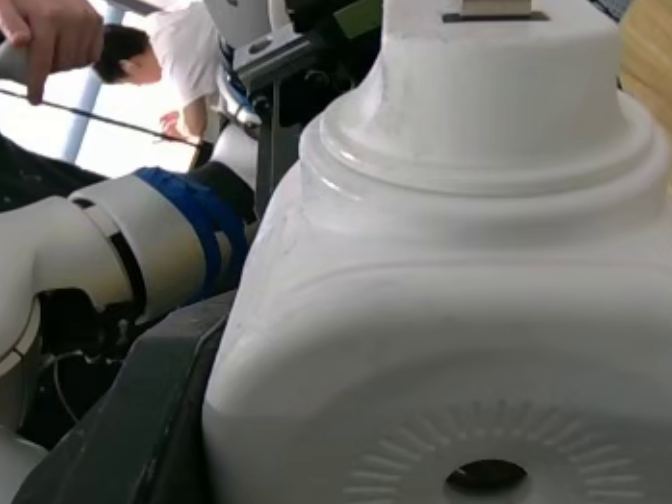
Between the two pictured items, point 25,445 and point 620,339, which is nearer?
point 620,339

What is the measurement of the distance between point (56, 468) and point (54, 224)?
0.856 feet

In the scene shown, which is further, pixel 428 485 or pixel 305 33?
pixel 305 33

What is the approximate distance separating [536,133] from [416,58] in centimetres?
1.2

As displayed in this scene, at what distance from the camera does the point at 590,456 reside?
0.226 feet

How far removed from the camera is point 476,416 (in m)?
0.067

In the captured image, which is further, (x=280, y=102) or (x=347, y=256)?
(x=280, y=102)

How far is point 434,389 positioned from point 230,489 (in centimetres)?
2.3

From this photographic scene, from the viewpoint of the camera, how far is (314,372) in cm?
6.5

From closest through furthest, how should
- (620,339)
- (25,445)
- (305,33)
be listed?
(620,339) < (305,33) < (25,445)

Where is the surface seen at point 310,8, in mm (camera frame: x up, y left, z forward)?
(57, 6, 174)

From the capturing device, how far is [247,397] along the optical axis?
6.7 cm

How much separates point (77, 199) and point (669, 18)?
1.600 ft

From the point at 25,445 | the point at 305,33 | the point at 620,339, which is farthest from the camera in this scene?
the point at 25,445

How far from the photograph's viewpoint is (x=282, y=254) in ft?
0.244

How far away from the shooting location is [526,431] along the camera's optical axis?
6.8 cm

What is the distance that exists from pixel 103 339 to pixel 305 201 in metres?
0.252

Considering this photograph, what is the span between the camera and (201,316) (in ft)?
0.290

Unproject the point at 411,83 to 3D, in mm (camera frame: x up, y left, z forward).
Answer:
(15, -7, 66)

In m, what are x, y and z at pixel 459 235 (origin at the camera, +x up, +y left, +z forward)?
(0.001, -0.011, 0.065)

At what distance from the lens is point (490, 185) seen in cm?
6.4

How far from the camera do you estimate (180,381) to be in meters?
0.074
